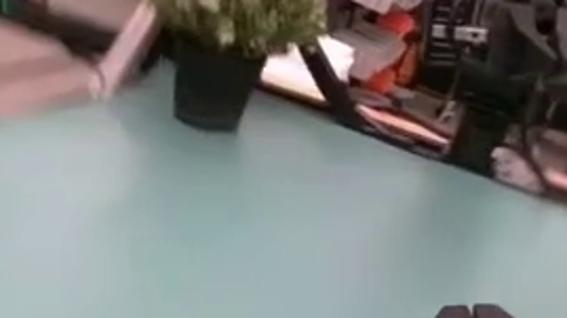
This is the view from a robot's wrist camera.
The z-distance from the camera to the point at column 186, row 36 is 25.1 in.
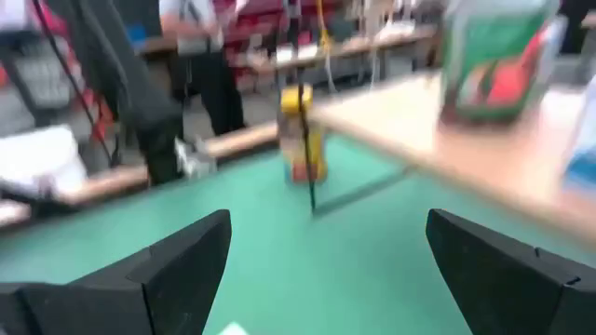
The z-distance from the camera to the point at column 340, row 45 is 105.4 in.
